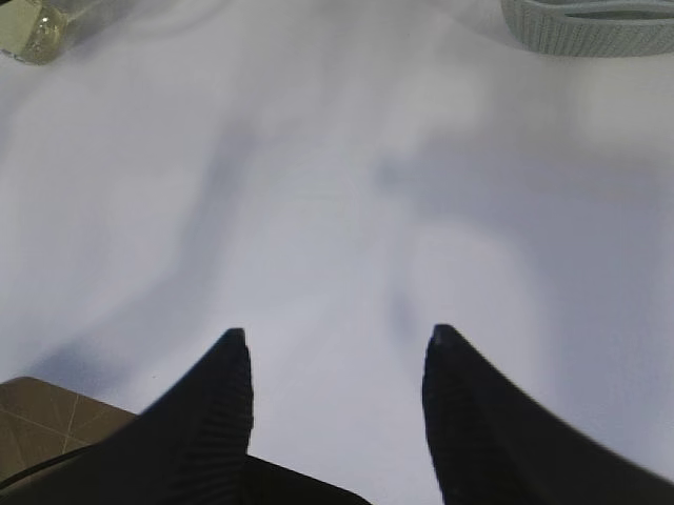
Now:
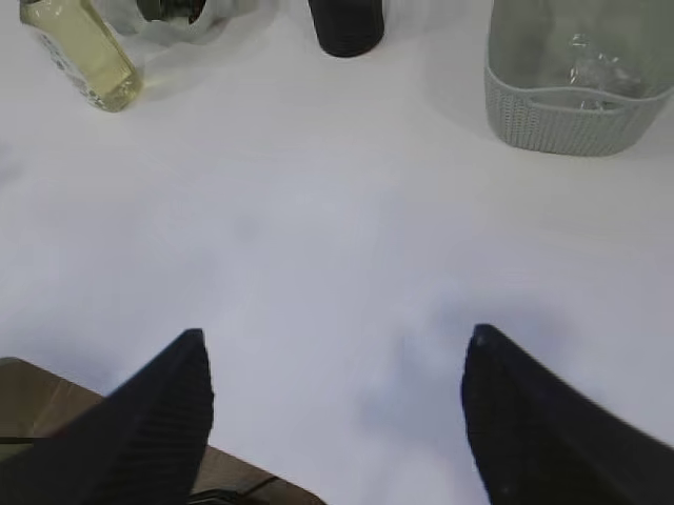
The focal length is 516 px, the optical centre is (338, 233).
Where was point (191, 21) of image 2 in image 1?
out of view
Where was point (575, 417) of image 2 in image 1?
on the gripper
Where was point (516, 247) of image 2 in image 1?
[549, 200]
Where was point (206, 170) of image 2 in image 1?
[166, 134]
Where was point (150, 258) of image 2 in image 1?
[130, 253]
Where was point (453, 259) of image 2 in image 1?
[473, 222]
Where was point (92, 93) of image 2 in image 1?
[8, 51]
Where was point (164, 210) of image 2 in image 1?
[131, 192]
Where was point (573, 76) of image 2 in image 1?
out of view
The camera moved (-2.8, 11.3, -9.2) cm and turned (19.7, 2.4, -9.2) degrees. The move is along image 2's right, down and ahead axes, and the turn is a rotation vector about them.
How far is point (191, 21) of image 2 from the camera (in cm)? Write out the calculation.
Same point in image 1: out of view, so can't triangulate
Estimated depth: about 63.8 cm
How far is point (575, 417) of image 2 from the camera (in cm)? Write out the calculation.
Same point in image 1: it moves with the camera, so can't triangulate
Estimated depth: about 8.0 cm
